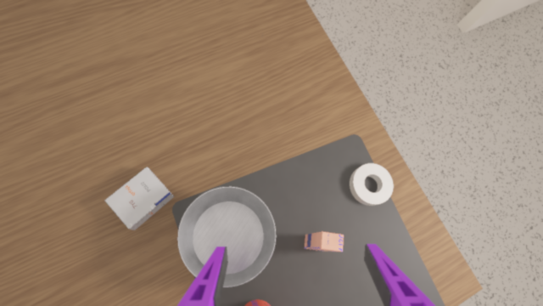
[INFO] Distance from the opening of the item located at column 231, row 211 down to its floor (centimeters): 7.7 centimetres
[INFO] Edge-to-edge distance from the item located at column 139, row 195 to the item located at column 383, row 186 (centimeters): 29.2 centimetres
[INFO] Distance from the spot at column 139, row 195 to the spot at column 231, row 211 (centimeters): 13.9 centimetres
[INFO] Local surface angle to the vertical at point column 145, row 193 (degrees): 90°
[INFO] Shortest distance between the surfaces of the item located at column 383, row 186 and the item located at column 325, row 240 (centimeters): 8.7 centimetres
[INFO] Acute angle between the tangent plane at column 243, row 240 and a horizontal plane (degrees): 0°
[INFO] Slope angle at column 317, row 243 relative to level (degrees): 89°
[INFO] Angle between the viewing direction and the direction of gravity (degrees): 18°
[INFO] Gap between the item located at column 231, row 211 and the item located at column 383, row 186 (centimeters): 15.7 centimetres
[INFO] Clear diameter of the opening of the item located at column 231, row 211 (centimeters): 12.6 centimetres
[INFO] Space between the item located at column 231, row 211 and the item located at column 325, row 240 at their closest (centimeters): 5.8 centimetres
